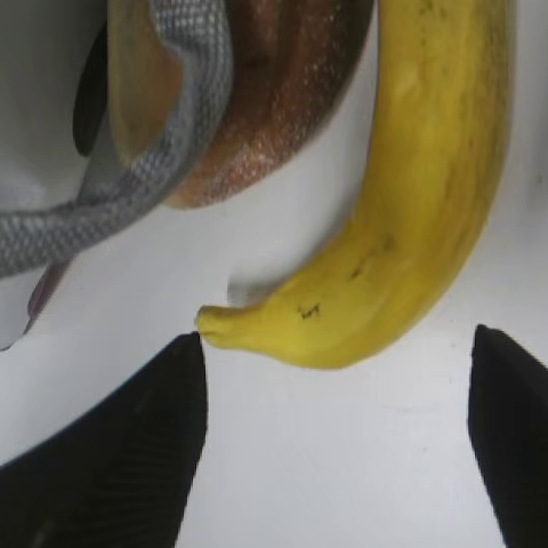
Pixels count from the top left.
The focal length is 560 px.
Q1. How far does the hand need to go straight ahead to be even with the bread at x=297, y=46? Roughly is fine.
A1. 0.06 m

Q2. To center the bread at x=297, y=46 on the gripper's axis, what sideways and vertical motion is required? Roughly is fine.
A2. Left 0.01 m, then up 0.06 m

